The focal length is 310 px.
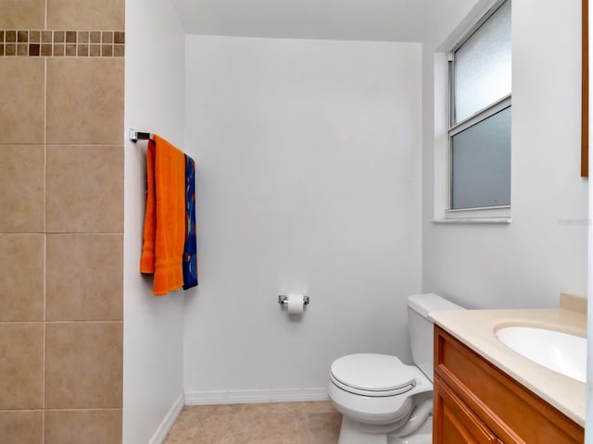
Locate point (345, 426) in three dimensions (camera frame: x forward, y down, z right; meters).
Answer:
(1.49, 0.99, 0.23)

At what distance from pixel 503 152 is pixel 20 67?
6.85ft

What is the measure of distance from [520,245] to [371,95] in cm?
133

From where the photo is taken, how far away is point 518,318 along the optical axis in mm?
913

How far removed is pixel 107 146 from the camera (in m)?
1.29

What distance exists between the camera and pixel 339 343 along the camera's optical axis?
6.70ft

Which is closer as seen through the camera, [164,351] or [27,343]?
[27,343]

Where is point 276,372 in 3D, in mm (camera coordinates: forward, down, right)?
(2027, 987, -131)

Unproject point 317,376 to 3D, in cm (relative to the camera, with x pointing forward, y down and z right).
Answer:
(204, 102, 14)

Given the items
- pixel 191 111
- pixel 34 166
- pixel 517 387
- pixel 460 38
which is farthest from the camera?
pixel 191 111

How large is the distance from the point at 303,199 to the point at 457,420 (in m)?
1.43

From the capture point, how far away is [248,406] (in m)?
1.96

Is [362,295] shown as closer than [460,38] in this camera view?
No

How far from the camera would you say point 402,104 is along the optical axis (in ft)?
6.79

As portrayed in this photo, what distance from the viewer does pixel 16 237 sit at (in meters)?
1.28

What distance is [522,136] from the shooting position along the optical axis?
1177 millimetres

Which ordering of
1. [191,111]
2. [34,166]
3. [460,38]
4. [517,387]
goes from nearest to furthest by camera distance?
[517,387] → [34,166] → [460,38] → [191,111]

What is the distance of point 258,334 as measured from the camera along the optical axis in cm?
203

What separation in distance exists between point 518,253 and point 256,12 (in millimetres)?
1825

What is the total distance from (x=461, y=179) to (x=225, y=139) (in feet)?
4.76

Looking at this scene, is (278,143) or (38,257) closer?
(38,257)

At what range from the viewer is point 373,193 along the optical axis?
206 centimetres

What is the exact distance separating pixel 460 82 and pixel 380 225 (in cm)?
96
